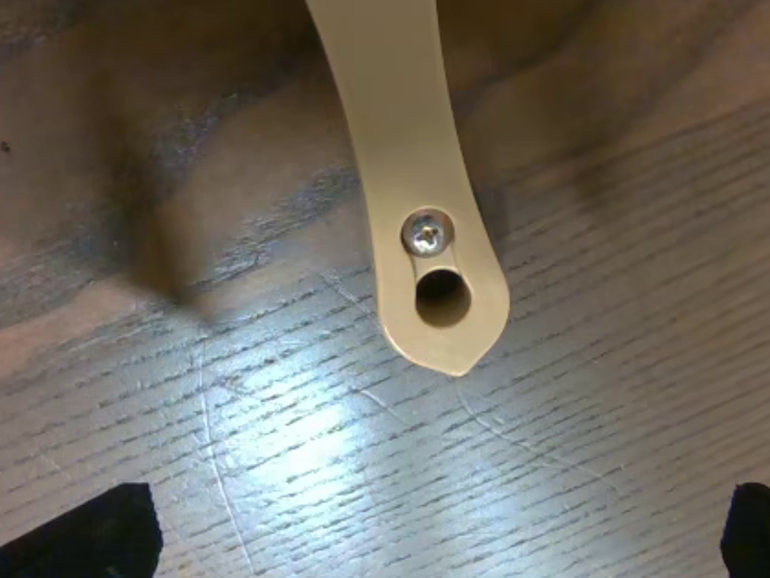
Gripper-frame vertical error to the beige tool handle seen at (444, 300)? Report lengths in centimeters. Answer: up by 2.6 cm
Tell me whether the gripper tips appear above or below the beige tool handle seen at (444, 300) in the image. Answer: below
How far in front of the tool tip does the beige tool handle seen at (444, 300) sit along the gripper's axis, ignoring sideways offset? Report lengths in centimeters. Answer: 3.3 cm
